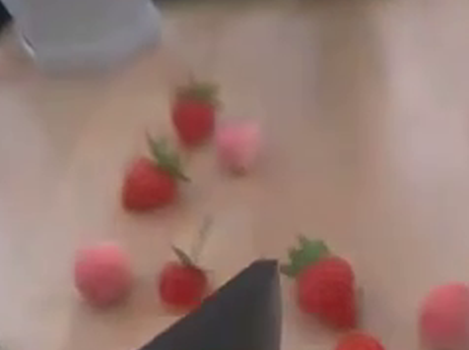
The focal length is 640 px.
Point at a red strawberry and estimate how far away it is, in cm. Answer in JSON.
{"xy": [320, 270], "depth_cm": 31.7}
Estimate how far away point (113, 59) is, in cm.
55.8
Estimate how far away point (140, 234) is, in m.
0.393
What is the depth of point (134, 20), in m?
0.564
